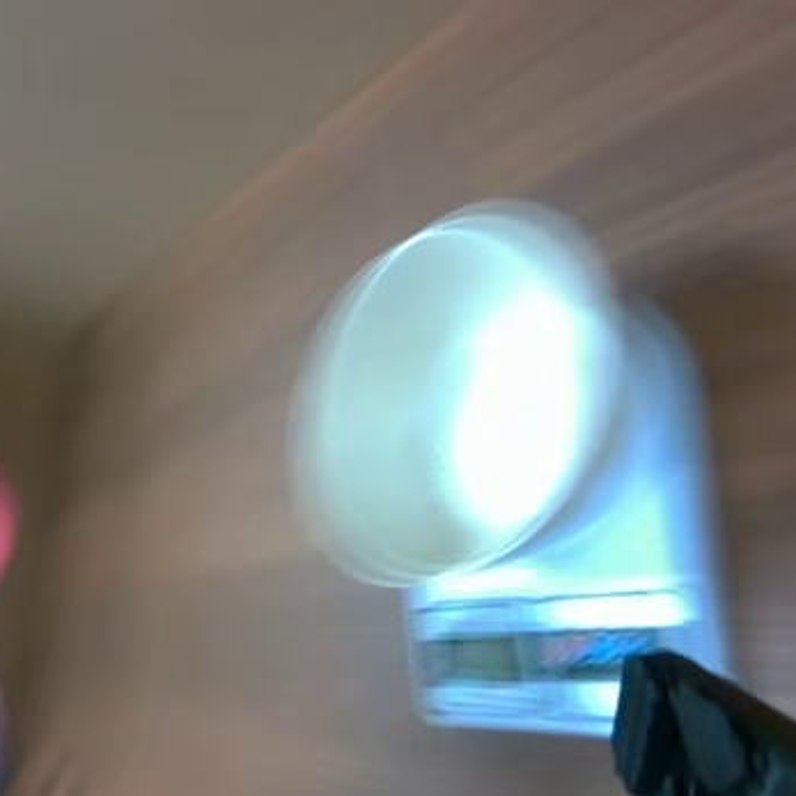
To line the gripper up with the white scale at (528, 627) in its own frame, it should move 11 centimetres to the right and 18 centimetres down.
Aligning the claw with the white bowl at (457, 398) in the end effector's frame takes 8 centimetres to the right and 9 centimetres down.
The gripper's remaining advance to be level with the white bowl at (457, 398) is 30 centimetres.
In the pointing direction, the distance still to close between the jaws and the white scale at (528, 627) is 22 centimetres.
